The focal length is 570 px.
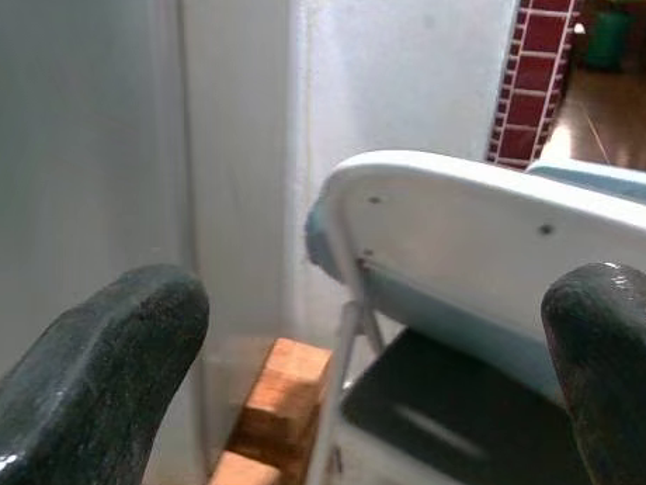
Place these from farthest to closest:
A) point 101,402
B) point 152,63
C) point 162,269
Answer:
point 152,63, point 162,269, point 101,402

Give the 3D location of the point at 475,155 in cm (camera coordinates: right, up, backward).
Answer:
(23.1, 13.2, -86.2)

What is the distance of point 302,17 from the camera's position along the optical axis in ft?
2.80

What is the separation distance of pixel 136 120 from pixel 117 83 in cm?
3.4

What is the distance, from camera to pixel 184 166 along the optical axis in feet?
1.84

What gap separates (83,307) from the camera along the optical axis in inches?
3.07

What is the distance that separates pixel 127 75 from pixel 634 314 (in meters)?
0.49

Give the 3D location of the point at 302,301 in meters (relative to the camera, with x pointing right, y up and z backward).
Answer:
(-0.039, -0.112, -1.056)

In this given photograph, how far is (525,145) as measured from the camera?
2.681 feet

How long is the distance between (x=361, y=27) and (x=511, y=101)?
244 mm

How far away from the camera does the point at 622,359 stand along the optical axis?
0.08 m

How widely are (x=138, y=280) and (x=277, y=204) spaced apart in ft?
2.65

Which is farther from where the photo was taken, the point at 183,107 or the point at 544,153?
the point at 544,153

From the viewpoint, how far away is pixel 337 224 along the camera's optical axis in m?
0.55

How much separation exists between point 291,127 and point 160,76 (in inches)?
16.20

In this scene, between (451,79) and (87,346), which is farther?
(451,79)

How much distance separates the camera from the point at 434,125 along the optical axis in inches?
34.11

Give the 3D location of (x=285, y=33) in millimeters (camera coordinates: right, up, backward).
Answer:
(-54, 301, -822)

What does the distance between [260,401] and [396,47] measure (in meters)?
0.59

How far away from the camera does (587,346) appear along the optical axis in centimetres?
8.6

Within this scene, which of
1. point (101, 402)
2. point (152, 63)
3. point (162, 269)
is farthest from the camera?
point (152, 63)

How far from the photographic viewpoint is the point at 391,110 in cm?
87.9

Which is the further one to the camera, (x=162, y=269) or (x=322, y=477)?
(x=322, y=477)
